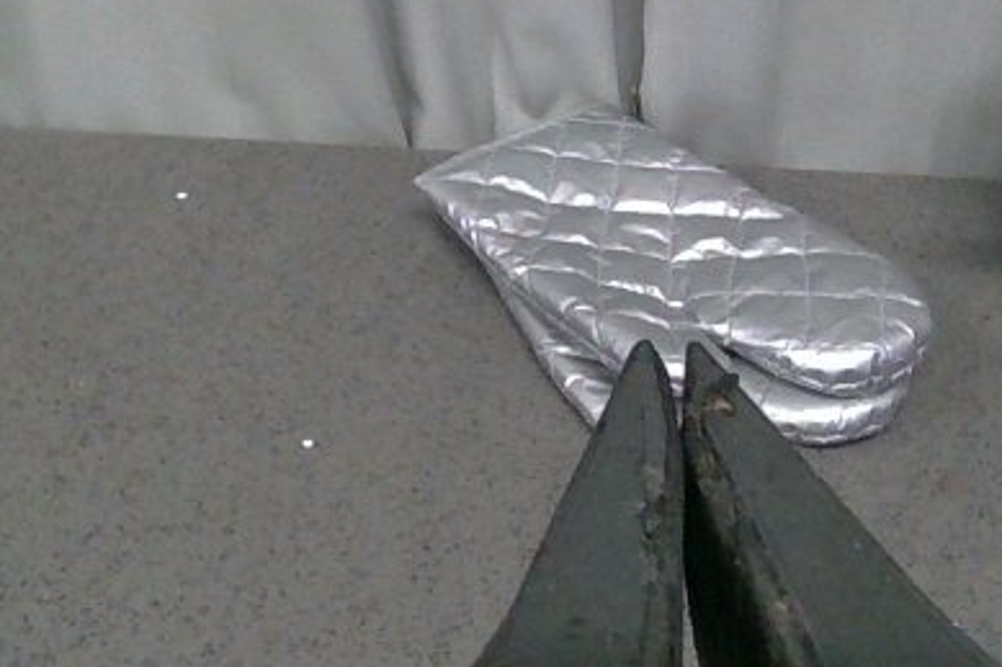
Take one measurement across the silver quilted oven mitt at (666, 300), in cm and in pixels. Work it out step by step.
Actual size ≈ 27.9 cm
Edges: (431, 170), (884, 422)
Size in the image = √((884 - 431)² + (422 - 170)²) = 518 px
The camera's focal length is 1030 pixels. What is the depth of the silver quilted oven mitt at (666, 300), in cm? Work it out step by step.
Distance from the camera = focal length · actual size / size in the image = 1030 · 27.9 / 518 = 55.5 cm
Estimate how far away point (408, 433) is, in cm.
47.6
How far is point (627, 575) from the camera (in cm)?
6.8
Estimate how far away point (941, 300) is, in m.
0.576
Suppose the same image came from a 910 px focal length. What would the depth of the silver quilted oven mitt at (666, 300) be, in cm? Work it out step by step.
Distance from the camera = focal length · actual size / size in the image = 910 · 27.9 / 518 = 49.0 cm
